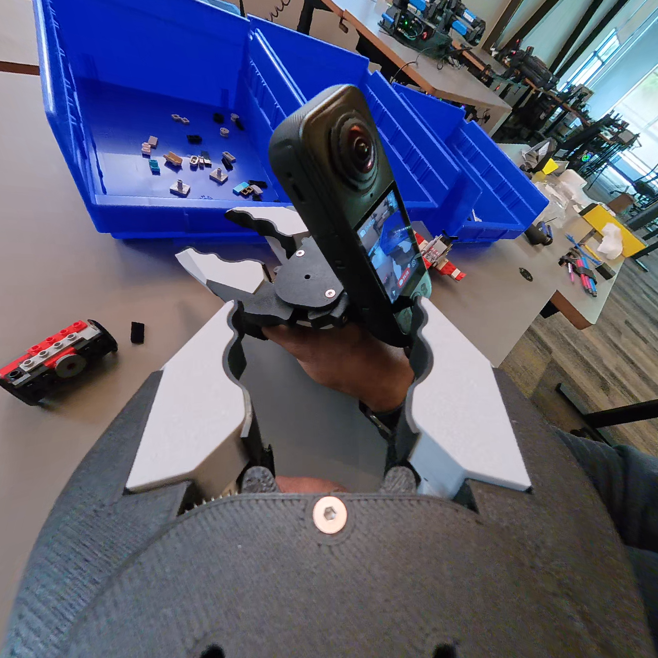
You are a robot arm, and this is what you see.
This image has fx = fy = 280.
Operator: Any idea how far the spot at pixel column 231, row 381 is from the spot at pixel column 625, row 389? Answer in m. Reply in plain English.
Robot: The real-world distance between the spot at pixel column 231, row 381 and the spot at pixel column 625, row 389 is approximately 3.164 metres.
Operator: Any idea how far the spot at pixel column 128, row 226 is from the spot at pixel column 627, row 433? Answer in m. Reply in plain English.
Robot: The real-world distance between the spot at pixel column 128, row 226 and the spot at pixel column 627, row 433 is approximately 2.839 metres.
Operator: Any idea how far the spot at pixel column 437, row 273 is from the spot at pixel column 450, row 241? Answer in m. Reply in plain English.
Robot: The real-world distance between the spot at pixel column 437, row 273 and the spot at pixel column 450, row 241 is approximately 0.050 metres.
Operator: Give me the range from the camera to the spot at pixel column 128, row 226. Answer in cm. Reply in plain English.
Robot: Looking through the camera, the spot at pixel column 128, row 226 is about 22.0 centimetres away.
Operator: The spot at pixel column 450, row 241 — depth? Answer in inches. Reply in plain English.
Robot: The spot at pixel column 450, row 241 appears at a camera distance of 16.0 inches.
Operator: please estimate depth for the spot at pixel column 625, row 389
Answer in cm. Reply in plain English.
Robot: Looking through the camera, the spot at pixel column 625, row 389 is about 215.7 centimetres away.
